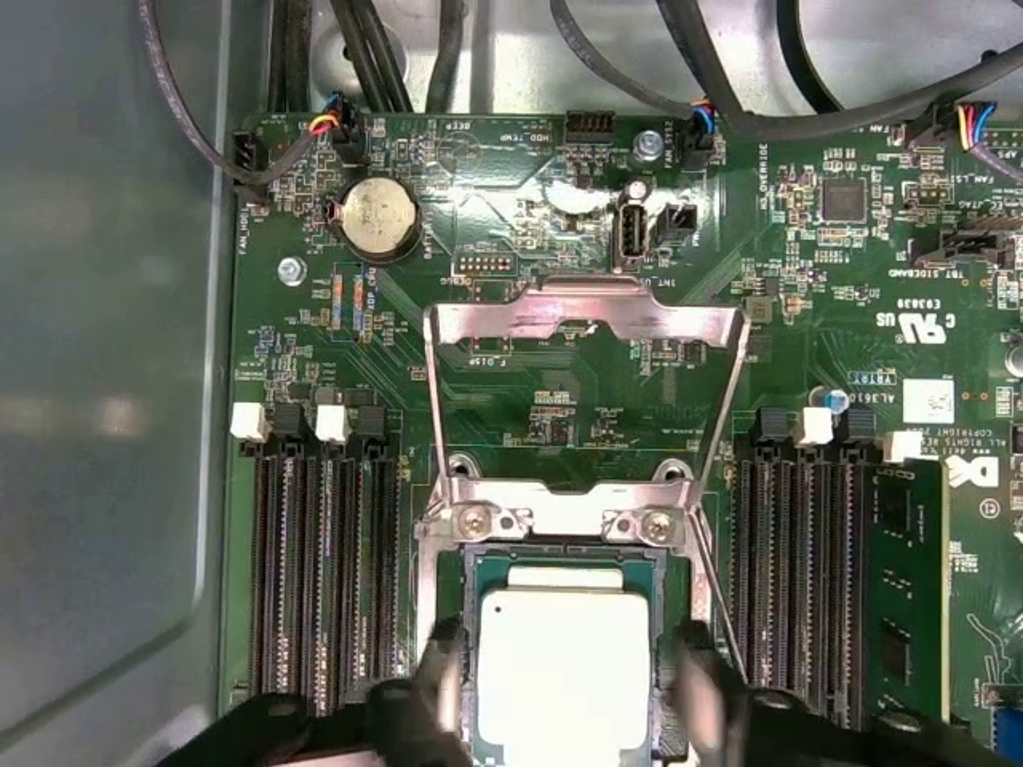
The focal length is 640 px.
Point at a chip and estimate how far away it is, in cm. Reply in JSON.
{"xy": [843, 195], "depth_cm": 16.6}
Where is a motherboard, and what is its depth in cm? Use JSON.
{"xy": [464, 392], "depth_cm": 16.7}
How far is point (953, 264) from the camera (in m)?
0.165
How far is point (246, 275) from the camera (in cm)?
17.0
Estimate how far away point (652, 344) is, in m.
0.166
